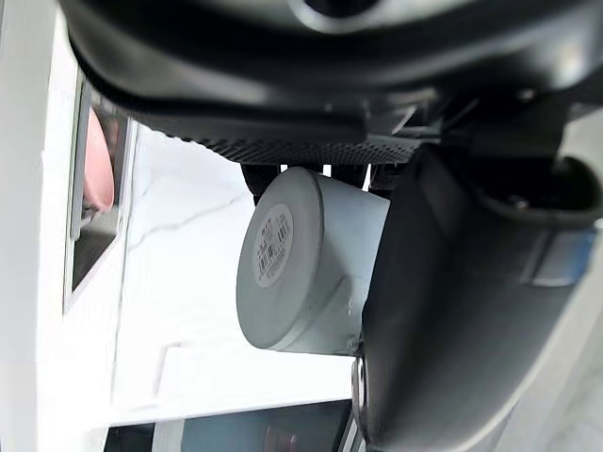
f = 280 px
Operator: Pixel (19,127) is how far from the camera, in centimetres? Roughly is fine.
Robot: Roughly 25cm.
Operator: What is the depth value of pixel (358,396), in centimetres? Roughly is fine.
Robot: Roughly 8cm.
Operator: Check if pixel (296,153) is closer to camera than pixel (470,392).
Robot: Nope.
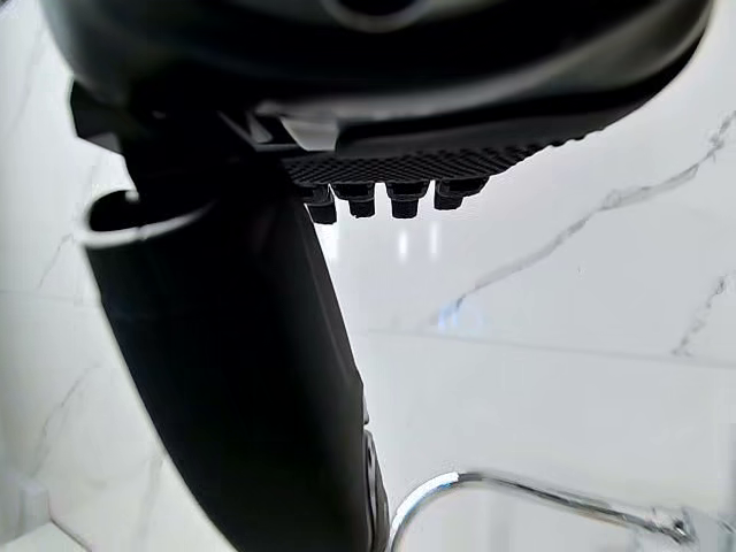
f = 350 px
Operator: Pixel (541,156) is how far from the camera, in centimetres? Roughly is fine.
Robot: Roughly 36cm.
Operator: What is the depth value of pixel (452,362), in centimetres? Roughly is fine.
Robot: Roughly 43cm.
Operator: Check if pixel (179,438) is closer to camera than pixel (119,519).
Robot: Yep.
